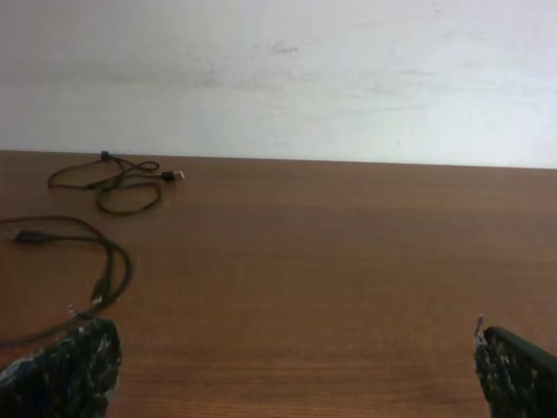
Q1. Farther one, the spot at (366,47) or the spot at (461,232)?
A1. The spot at (366,47).

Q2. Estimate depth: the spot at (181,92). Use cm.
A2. 59.3 cm.

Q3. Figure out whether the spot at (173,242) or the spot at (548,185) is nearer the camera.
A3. The spot at (173,242).

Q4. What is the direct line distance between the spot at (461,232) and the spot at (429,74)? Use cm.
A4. 25.1 cm.

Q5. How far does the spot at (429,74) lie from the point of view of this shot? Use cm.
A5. 54.0 cm.

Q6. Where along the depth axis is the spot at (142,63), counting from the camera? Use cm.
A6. 57.7 cm.

